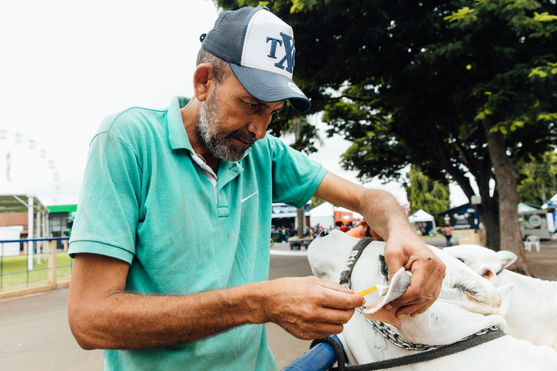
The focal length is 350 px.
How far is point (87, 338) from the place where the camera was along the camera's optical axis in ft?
2.88

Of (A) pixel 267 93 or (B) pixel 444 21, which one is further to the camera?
(B) pixel 444 21

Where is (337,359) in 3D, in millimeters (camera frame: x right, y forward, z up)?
(205, 1207, -608)

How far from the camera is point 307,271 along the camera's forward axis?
32.7ft

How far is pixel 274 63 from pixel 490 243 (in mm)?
11782

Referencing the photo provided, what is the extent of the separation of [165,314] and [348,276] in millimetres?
659

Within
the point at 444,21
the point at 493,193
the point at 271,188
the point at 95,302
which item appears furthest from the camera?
the point at 493,193

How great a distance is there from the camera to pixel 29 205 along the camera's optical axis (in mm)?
13289

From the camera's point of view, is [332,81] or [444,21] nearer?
[444,21]

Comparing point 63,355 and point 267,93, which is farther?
point 63,355

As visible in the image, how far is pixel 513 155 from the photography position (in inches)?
428

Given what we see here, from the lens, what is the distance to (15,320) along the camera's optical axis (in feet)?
20.4

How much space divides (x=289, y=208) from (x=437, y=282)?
31952mm

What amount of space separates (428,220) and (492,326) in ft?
104

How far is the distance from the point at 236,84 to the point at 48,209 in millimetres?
23090

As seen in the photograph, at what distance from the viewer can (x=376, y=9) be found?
24.1ft

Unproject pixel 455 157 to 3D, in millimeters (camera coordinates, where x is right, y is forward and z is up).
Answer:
(6140, 12008, 956)

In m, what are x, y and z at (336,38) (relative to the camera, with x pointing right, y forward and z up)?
(1.40, 8.33, 3.54)

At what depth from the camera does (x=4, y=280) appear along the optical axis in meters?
11.4

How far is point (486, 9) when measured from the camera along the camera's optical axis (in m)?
6.25

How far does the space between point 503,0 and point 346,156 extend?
29.7 ft

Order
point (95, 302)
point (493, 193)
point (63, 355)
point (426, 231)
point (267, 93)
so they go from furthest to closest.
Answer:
point (426, 231) → point (493, 193) → point (63, 355) → point (267, 93) → point (95, 302)

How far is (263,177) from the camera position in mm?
1551
